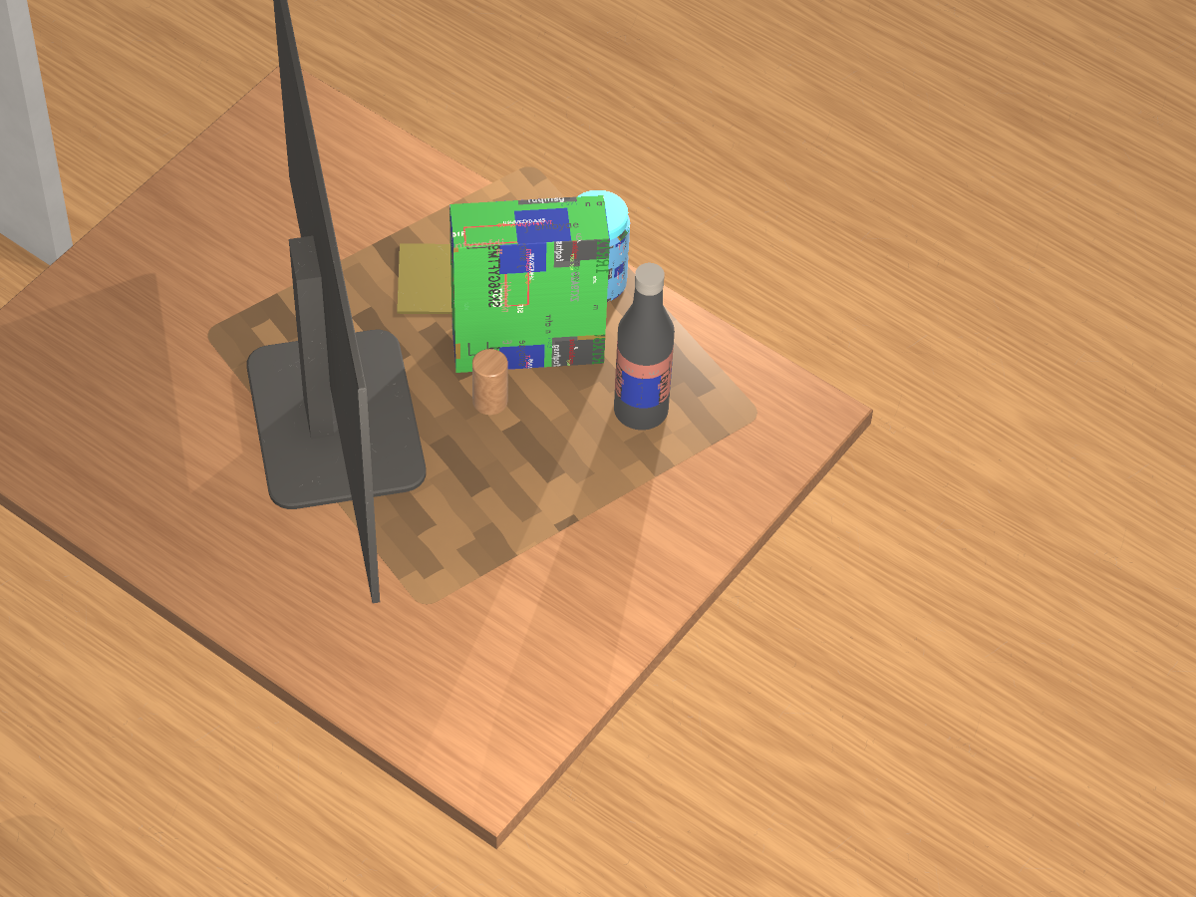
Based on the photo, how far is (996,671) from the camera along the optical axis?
389.5cm

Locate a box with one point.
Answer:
[530,281]

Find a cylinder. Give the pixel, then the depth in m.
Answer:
(489, 382), 3.106 m

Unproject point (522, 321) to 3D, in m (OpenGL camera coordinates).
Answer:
(-0.081, 0.137, -3.125)

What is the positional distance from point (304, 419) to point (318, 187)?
0.426m

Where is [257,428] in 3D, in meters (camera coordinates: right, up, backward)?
(-0.368, 0.022, -3.127)

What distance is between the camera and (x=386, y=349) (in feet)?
10.473

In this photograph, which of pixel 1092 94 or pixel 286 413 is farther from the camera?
pixel 1092 94

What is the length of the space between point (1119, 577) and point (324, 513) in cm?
136.9

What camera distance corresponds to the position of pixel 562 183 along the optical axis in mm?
4384

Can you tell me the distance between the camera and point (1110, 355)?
4218mm

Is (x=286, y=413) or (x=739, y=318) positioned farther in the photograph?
(x=739, y=318)

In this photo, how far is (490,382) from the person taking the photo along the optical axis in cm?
310.6

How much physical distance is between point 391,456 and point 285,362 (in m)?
0.175

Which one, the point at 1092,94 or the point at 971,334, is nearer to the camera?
the point at 971,334

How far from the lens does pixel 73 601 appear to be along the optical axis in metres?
3.921

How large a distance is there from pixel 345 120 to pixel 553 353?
440 millimetres

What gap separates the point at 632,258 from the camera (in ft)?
14.113

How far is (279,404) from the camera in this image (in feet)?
10.316
